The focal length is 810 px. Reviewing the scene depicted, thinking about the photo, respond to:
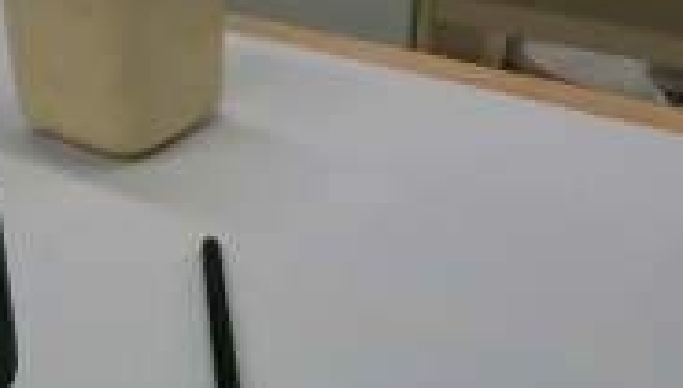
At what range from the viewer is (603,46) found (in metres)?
1.49

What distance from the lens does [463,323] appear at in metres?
0.28

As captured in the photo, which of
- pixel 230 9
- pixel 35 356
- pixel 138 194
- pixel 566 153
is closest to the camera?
pixel 35 356

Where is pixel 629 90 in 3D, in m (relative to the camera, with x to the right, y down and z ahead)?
(0.671, -0.243, 1.893)

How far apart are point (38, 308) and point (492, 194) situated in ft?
0.64

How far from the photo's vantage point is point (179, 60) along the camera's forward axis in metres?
0.36

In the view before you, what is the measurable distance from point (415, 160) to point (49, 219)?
16.7 centimetres

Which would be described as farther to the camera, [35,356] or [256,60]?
[256,60]

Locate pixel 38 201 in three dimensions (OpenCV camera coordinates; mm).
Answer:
(-127, 3, 332)

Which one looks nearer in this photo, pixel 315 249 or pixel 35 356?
pixel 35 356

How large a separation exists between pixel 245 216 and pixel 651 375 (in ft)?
0.53

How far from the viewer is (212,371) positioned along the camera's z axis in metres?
0.25

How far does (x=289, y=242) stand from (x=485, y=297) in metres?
0.08

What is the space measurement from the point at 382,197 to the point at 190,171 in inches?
3.45

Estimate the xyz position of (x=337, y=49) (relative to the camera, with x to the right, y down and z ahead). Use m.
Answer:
(-0.003, -0.102, 0.565)

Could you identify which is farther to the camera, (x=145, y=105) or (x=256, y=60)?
(x=256, y=60)

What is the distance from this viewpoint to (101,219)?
0.32 metres

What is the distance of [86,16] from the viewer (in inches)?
13.03

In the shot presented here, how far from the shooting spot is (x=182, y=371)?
0.25 m

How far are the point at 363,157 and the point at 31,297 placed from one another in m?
0.17

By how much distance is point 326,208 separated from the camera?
0.34 meters

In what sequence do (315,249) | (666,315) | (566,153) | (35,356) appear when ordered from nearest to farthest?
(35,356)
(666,315)
(315,249)
(566,153)

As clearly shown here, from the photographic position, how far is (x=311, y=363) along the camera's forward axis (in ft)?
0.83
